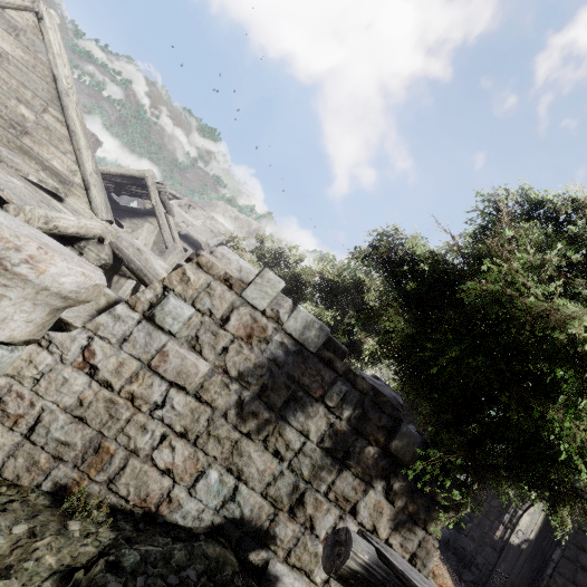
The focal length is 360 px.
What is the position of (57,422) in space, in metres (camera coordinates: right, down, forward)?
(-2.49, 1.36, 3.87)

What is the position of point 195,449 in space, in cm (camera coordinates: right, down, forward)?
(-110, 177, 411)

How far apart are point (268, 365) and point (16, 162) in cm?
768

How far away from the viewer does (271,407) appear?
4311mm

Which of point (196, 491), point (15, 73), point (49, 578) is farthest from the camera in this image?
point (15, 73)

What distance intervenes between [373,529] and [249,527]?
5.03 ft

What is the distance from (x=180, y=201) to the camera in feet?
95.4

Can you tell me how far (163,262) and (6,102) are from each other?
5526 millimetres

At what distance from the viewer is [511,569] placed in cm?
1087

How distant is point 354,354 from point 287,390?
42.0ft

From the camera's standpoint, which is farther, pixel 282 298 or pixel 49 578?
pixel 282 298

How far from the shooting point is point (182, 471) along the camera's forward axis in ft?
13.3

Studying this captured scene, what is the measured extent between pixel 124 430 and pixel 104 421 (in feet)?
0.76

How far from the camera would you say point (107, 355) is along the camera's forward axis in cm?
401

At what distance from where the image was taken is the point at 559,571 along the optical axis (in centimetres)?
923

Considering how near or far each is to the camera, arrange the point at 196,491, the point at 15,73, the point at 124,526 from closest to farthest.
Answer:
1. the point at 124,526
2. the point at 196,491
3. the point at 15,73

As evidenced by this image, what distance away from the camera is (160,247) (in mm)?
21951

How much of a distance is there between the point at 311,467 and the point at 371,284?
14.3m

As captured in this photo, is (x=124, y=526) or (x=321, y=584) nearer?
(x=124, y=526)

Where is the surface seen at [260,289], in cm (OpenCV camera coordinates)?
(-39, -5, 435)

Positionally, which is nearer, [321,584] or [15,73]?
[321,584]

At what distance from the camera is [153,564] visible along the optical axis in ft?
10.9

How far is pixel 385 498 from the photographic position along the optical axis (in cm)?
447
